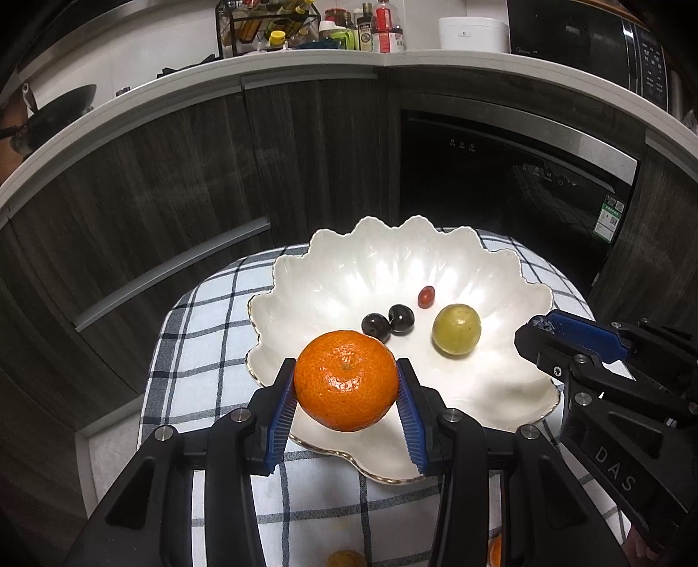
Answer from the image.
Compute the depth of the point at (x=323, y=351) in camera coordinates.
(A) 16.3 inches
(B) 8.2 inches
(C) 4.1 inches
C
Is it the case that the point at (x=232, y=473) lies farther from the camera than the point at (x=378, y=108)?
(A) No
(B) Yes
A
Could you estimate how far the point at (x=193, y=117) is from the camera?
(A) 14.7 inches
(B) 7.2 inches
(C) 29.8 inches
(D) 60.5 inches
A
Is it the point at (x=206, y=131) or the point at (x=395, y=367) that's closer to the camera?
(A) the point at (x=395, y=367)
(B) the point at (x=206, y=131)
A
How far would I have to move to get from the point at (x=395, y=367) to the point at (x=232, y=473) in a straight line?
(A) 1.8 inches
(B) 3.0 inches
B
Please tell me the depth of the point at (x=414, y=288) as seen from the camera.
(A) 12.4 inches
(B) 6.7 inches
A
